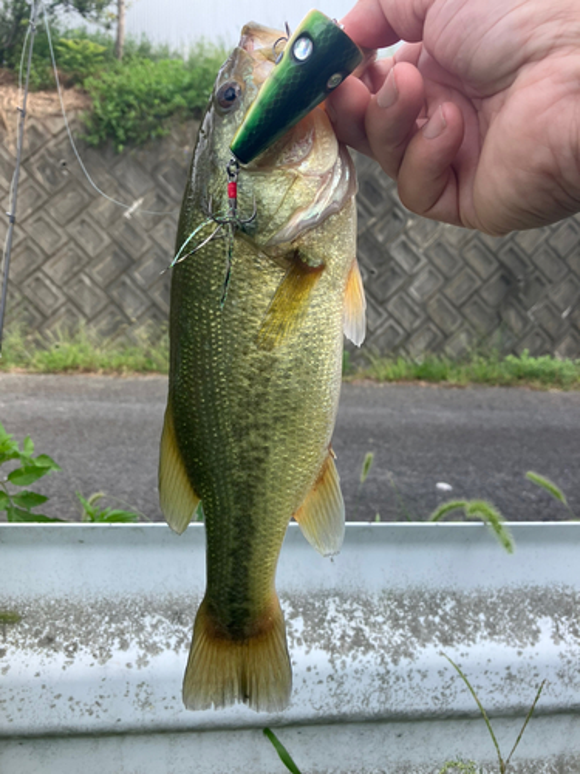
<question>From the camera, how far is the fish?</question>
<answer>~0.422 meters.</answer>
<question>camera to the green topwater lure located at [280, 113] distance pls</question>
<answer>~0.381 meters.</answer>
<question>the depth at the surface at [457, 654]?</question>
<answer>~0.485 meters.</answer>
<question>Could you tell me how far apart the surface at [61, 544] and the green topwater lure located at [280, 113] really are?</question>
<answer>~0.249 meters.</answer>
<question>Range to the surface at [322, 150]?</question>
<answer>~0.434 meters.</answer>
